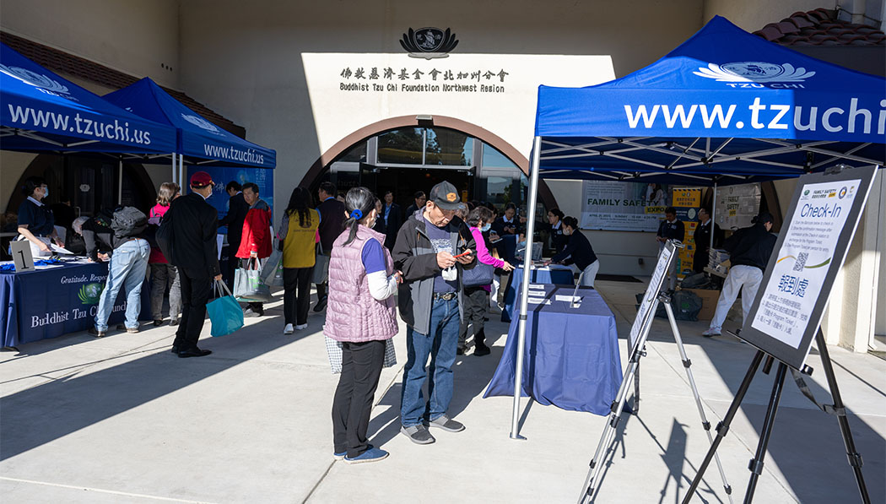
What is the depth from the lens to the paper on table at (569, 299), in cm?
525.8
